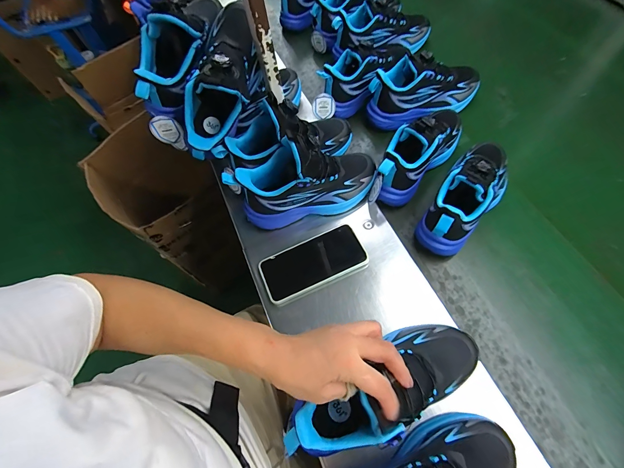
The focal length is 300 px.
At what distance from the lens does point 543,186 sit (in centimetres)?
52.7

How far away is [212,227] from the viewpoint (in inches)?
36.78

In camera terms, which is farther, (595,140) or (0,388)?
(595,140)

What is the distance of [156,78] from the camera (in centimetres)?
43.2

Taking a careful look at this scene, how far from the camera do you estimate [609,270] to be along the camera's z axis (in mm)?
455

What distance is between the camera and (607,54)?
70.6 cm

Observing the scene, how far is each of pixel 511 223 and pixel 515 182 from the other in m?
0.081

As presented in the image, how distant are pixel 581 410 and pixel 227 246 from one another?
0.914 metres

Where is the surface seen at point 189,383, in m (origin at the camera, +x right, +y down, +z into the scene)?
(-0.149, 0.181, 0.369)

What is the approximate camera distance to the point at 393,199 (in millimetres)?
507

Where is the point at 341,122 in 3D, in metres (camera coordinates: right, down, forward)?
(0.052, -0.195, 0.534)

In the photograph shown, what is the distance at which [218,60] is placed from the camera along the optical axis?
386 millimetres

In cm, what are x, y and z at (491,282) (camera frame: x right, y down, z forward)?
(27.2, 7.4, 46.2)

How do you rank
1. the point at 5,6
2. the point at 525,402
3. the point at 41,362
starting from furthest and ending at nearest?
the point at 5,6, the point at 525,402, the point at 41,362

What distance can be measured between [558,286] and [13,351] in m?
0.606

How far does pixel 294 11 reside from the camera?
2.524ft

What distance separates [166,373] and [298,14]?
0.843m

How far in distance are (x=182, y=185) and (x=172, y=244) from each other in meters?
0.372

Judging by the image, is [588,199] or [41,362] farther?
[588,199]

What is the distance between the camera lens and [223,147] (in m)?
0.470

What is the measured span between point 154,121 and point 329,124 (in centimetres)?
28.5

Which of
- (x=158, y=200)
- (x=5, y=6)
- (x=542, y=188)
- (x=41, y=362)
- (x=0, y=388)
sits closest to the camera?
(x=0, y=388)

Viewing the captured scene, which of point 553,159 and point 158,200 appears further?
point 158,200
